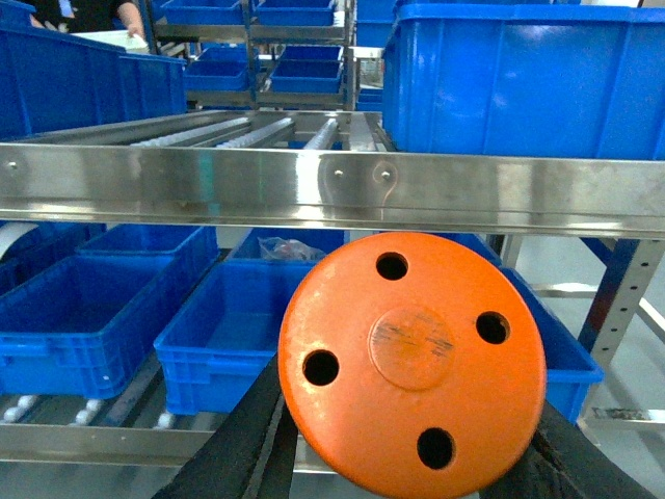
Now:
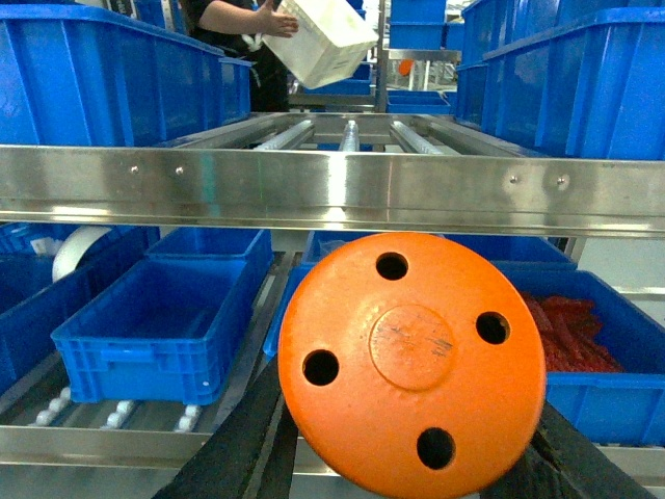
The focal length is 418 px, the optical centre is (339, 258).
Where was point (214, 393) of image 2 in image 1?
[116, 387]
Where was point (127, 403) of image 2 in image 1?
[29, 398]
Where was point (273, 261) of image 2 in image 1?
[218, 258]
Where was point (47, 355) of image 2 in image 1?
out of view
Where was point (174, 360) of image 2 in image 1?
[70, 354]
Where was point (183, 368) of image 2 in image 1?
[80, 362]
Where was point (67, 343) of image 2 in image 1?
out of view
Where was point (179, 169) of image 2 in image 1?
[15, 164]
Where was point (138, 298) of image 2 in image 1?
[64, 294]
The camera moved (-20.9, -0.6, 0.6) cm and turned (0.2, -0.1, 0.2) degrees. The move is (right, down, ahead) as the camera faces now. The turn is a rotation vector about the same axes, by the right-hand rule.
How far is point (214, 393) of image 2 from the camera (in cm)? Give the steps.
In image 1: (116, 387)
Lens distortion: small
Without the rotation = (116, 387) rotated by (-0.2, 0.1, -0.2) degrees = (117, 389)
Disparity in x = 117 - 214 = -97 px
Pixels from centre = 117 - 339 = -222 px
Depth = (focal length × move right - pixels from centre × move ahead) / disparity = (418 × (-20.9) - (-222) × 0.6) / (-97) = (-8736.2 - (-133.2)) / (-97) = -8603 / (-97) = 88.7 cm
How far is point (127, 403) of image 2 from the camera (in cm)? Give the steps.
In image 1: (29, 398)
Lens distortion: small
Without the rotation = (29, 398) rotated by (-0.2, 0.1, -0.2) degrees = (30, 401)
Disparity in x = 30 - 127 = -97 px
Pixels from centre = 30 - 339 = -309 px
Depth = (focal length × move right - pixels from centre × move ahead) / disparity = (418 × (-20.9) - (-309) × 0.6) / (-97) = (-8736.2 - (-185.4)) / (-97) = -8550.8 / (-97) = 88.2 cm
